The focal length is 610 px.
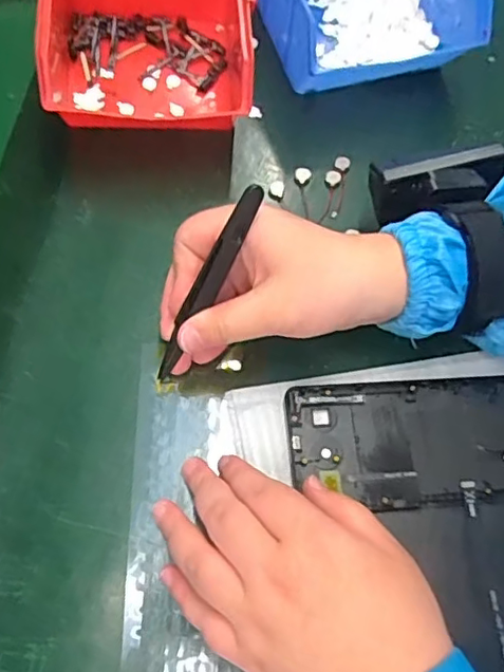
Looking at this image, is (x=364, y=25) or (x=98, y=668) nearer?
(x=98, y=668)

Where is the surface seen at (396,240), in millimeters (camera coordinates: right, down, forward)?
(71, -46, 309)

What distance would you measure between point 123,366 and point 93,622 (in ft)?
0.432

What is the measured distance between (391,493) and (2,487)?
0.197 metres

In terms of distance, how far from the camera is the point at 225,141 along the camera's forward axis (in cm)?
41.7

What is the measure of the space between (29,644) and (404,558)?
17.5cm

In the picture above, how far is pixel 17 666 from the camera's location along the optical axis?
264 mm

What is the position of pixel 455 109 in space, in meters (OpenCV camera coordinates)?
(0.138, -0.152, 0.437)

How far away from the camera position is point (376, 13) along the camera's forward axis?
46.7 centimetres

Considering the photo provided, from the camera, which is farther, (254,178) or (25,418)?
(254,178)

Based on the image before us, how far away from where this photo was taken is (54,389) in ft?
1.063

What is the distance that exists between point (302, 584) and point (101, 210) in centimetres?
25.1

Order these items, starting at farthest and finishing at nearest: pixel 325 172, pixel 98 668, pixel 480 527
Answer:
pixel 325 172 > pixel 480 527 > pixel 98 668

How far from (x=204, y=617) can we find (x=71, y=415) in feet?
0.411

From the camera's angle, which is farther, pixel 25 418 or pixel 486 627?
pixel 25 418

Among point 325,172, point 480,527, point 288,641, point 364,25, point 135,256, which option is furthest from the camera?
point 364,25

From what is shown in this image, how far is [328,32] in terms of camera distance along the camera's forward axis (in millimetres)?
460

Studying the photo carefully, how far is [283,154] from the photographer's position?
1.358ft

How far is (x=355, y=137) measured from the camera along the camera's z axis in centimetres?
42.0

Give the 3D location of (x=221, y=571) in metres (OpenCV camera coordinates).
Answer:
(-0.013, 0.101, 0.254)

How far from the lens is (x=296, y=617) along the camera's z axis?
0.236 meters

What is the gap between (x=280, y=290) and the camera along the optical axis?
0.291m

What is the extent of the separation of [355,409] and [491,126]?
0.762 feet
